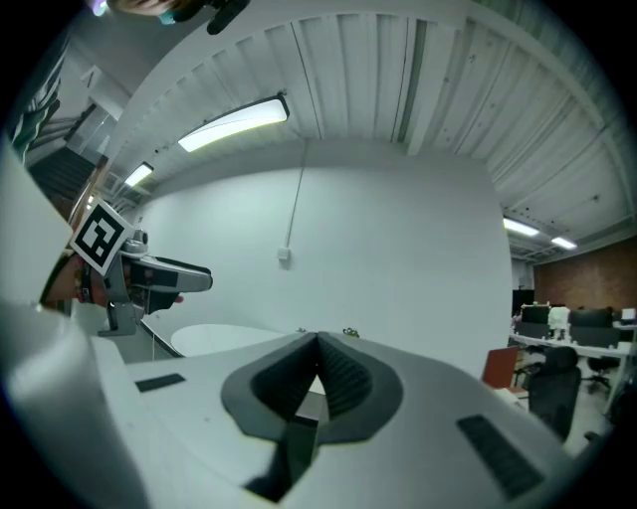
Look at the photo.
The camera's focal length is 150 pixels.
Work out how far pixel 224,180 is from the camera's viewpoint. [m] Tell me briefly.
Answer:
I'd estimate 1.50 meters.
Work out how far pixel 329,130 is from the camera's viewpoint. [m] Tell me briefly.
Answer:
I'd estimate 1.25 meters.
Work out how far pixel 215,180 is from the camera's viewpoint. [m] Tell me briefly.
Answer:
I'd estimate 1.55 meters.
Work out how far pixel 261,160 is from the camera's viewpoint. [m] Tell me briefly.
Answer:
I'd estimate 1.45 meters.
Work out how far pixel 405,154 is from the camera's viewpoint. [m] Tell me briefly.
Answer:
I'd estimate 1.14 meters.
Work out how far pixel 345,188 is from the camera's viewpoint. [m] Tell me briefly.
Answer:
I'd estimate 1.17 meters.
